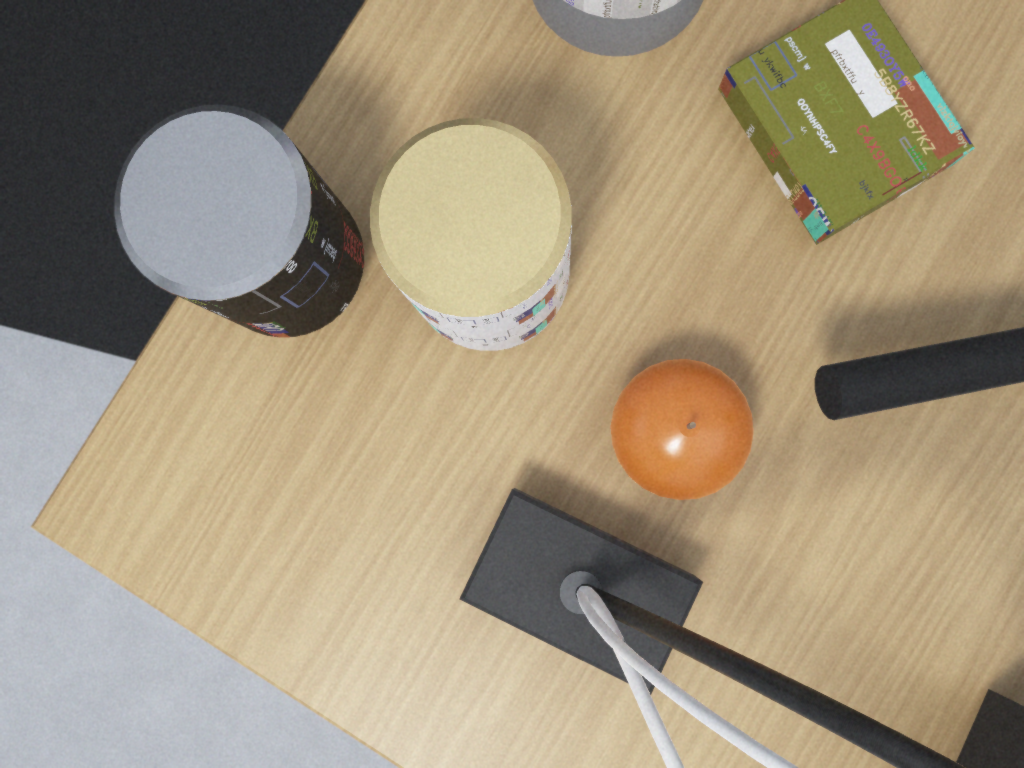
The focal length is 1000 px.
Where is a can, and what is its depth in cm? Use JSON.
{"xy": [475, 231], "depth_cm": 36.1}
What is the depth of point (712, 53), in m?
0.47
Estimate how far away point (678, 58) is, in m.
0.48
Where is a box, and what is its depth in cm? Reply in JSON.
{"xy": [843, 116], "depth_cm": 44.3}
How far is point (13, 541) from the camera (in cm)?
138.7
